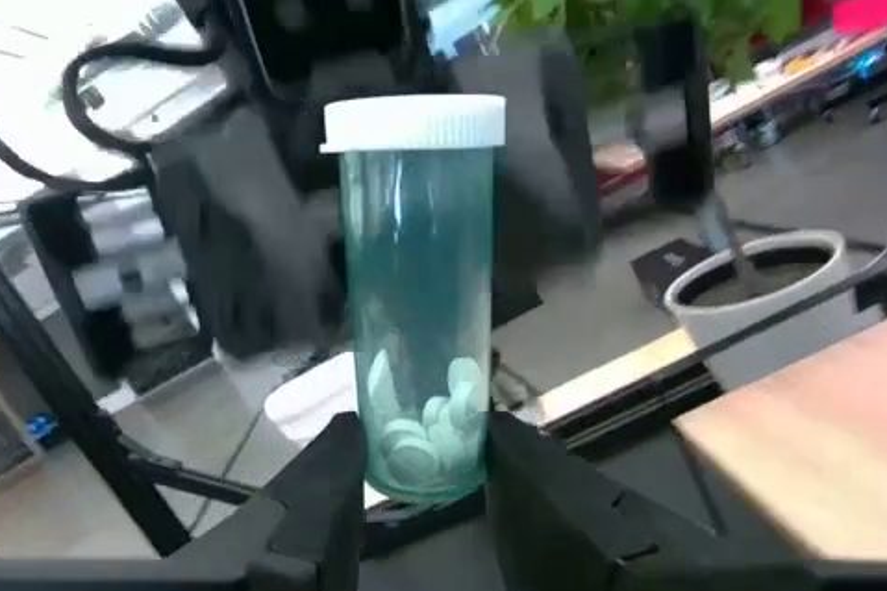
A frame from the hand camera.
longest dimension the white round cap seen at column 423, row 119
A: 0.2 inches
B: 0.6 inches
C: 0.4 inches
D: 1.0 inches
D: 1.0 inches
At what distance from the camera does the white round cap seen at column 423, row 119 appear?
A: 3.2 inches
B: 1.6 inches
C: 6.3 inches
A: 3.2 inches
